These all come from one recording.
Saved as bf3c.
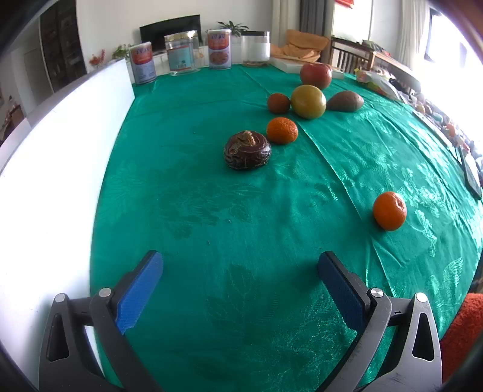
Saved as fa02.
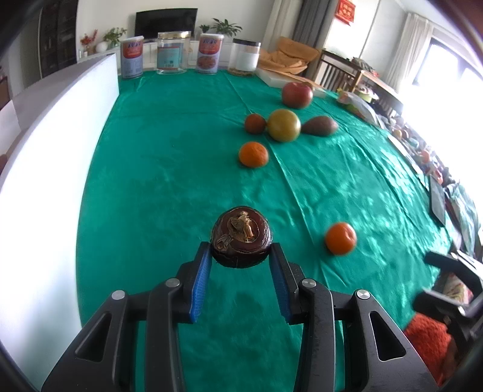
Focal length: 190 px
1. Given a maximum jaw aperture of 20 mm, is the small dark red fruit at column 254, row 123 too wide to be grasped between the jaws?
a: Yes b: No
a
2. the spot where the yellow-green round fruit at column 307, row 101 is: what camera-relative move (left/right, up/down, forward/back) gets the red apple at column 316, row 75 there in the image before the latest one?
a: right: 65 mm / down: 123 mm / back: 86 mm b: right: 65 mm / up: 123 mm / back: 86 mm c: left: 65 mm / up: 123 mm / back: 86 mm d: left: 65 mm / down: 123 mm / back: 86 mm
d
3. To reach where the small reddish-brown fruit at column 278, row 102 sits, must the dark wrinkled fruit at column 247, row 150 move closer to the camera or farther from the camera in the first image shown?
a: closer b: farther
b
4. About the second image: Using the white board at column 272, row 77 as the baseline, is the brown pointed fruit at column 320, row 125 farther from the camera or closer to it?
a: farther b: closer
b
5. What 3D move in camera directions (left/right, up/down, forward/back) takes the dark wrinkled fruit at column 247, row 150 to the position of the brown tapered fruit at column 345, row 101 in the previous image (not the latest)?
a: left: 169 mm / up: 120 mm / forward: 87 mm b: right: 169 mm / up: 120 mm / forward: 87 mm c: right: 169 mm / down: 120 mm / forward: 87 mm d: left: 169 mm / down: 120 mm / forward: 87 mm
b
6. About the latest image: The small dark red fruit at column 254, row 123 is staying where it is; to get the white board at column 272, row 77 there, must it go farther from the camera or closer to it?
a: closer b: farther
a
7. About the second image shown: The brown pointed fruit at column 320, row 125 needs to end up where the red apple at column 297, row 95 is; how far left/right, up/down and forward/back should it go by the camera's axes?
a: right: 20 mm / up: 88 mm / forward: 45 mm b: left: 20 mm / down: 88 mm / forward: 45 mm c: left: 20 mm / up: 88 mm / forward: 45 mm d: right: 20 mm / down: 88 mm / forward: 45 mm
c
